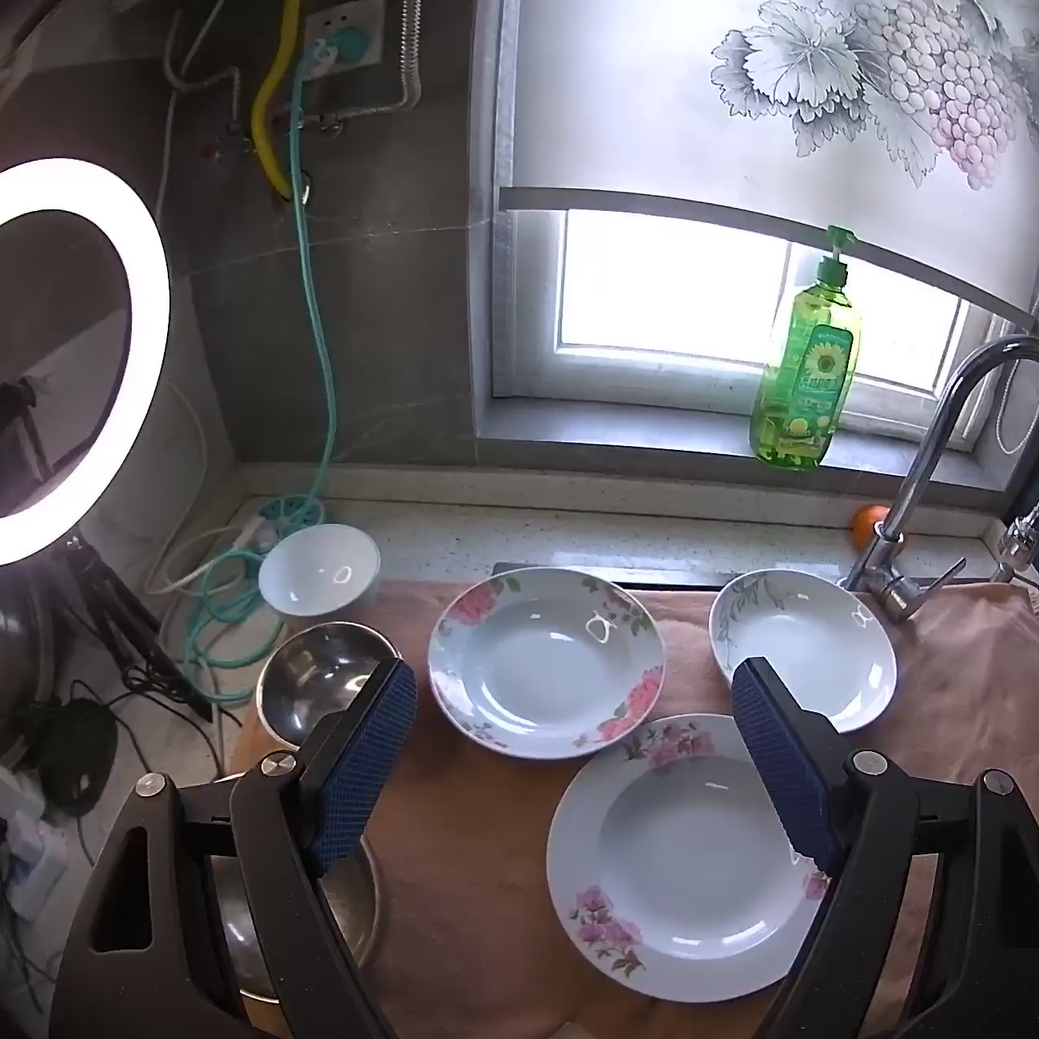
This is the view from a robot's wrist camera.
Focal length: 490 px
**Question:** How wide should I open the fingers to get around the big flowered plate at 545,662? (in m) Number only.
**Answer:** 0.175

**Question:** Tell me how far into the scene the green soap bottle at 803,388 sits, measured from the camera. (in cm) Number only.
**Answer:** 46.5

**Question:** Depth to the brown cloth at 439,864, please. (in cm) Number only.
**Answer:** 25.5

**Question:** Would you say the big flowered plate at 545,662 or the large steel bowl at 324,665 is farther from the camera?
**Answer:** big flowered plate

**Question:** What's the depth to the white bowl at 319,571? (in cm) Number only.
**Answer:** 40.2

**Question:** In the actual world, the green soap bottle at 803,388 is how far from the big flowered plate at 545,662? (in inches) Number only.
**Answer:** 14.9

